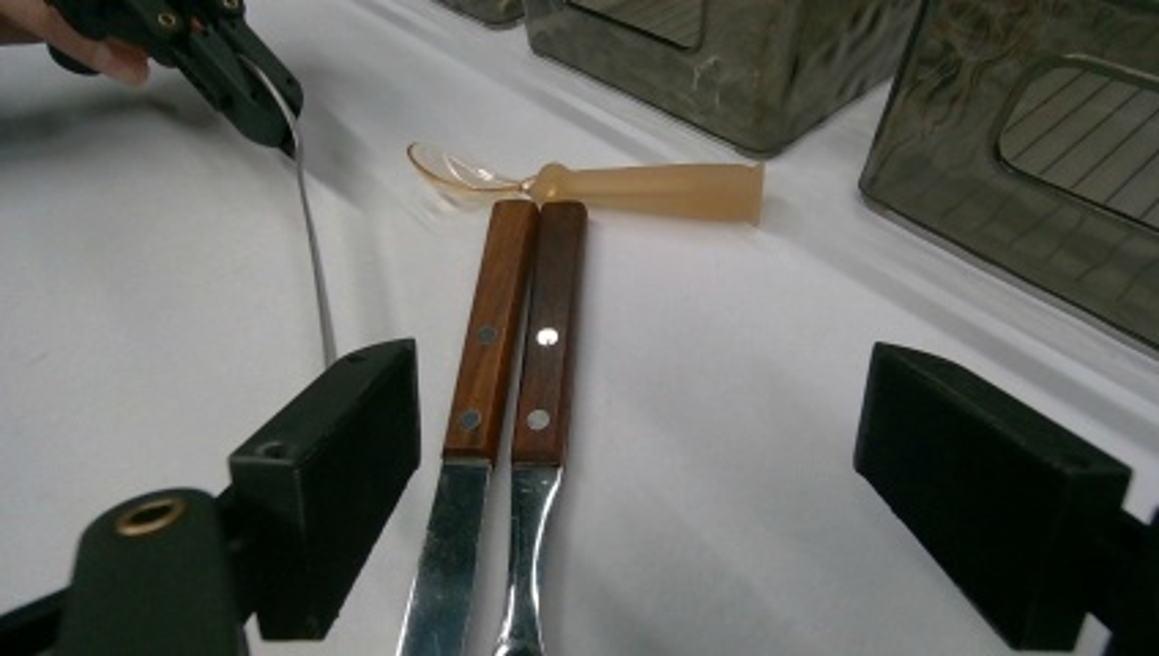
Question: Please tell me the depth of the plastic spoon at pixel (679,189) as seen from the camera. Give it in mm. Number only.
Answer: 199

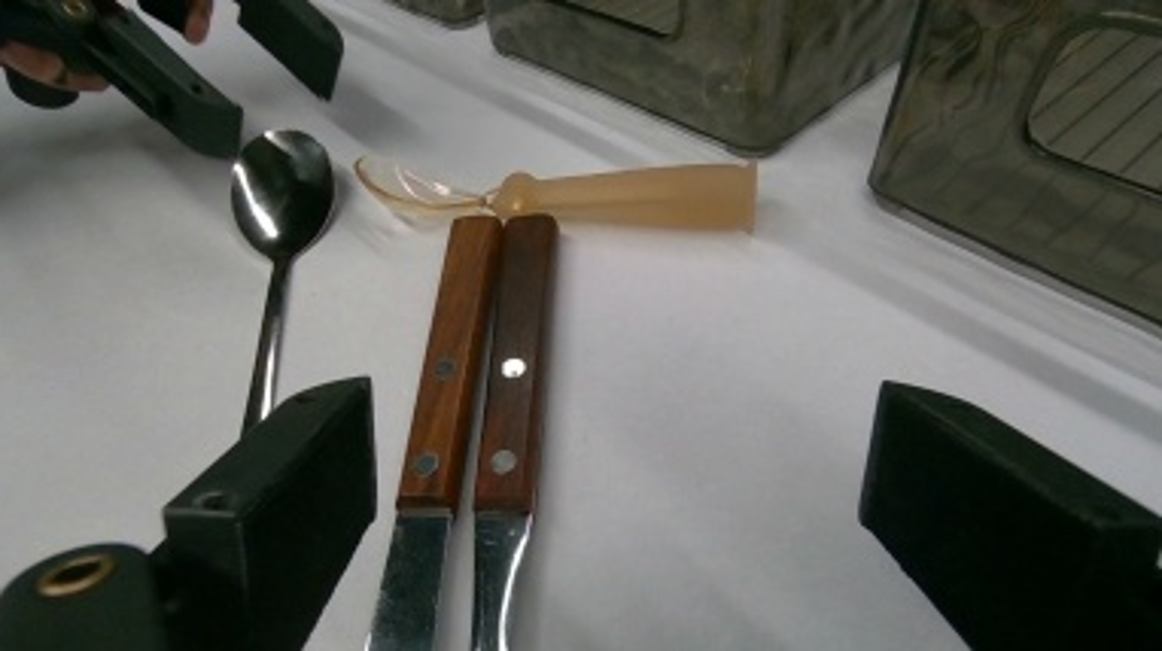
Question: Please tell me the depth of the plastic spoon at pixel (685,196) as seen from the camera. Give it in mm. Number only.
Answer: 193

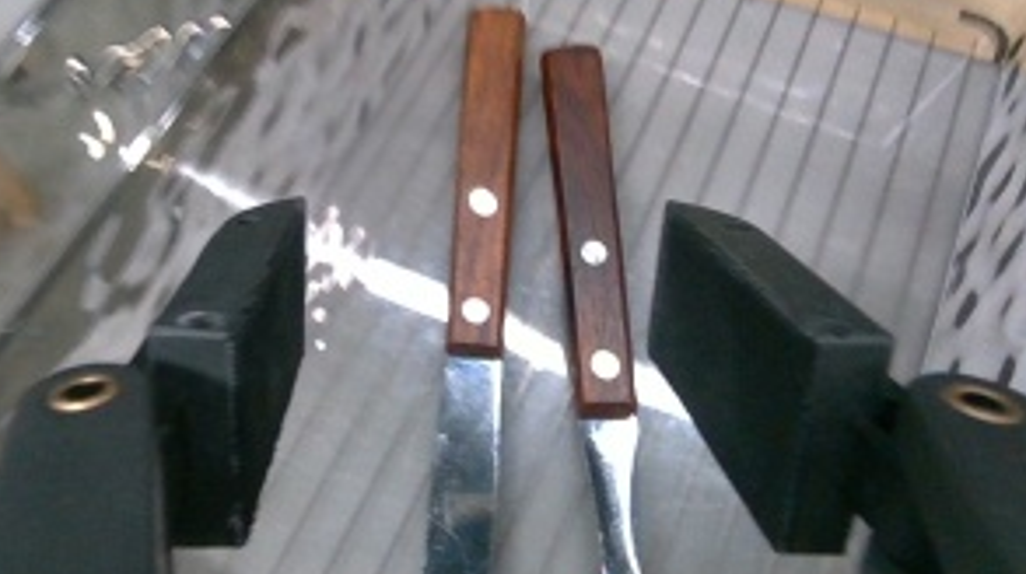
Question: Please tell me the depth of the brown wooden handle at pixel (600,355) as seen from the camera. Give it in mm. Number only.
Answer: 170

